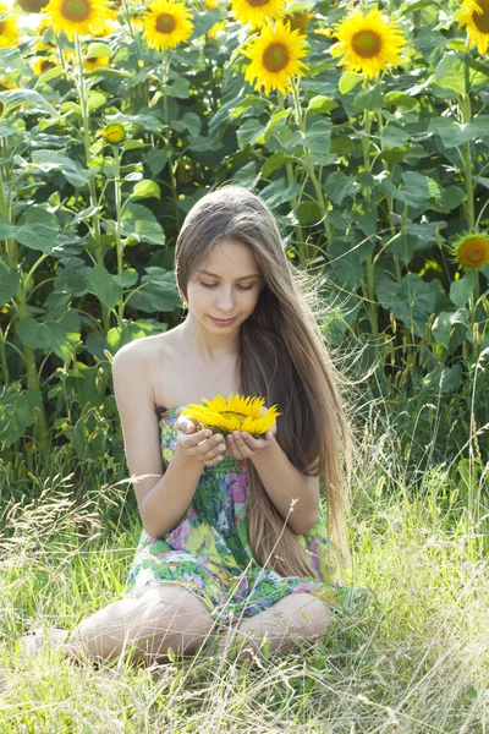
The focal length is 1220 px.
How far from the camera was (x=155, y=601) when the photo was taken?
90.5 inches

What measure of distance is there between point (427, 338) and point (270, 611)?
4.37ft

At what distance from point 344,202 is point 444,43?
558 mm

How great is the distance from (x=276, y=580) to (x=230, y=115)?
5.87 feet

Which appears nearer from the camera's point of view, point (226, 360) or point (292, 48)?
point (226, 360)

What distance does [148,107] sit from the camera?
4.11m

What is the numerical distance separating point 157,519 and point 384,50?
5.49ft

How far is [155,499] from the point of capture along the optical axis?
2434 millimetres

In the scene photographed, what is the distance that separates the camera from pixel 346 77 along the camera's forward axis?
3594 millimetres

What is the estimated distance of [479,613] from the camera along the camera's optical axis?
227 centimetres

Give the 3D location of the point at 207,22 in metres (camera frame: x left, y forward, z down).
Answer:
(0.13, 4.13, -1.16)

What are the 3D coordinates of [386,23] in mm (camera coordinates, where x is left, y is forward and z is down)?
(-416, 3576, -1001)

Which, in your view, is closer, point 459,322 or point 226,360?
point 226,360

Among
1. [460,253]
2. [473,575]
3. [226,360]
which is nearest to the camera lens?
[473,575]

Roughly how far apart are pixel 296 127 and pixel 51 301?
0.91 meters

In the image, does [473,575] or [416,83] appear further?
[416,83]

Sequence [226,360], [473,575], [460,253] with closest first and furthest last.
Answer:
1. [473,575]
2. [226,360]
3. [460,253]

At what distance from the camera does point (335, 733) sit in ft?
6.58

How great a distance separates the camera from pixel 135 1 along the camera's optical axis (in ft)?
17.2

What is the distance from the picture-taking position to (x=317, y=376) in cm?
264

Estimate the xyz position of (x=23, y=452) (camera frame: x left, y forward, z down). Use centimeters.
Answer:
(65, 361, 25)

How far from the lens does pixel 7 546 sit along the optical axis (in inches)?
89.5

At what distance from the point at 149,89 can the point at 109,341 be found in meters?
1.17
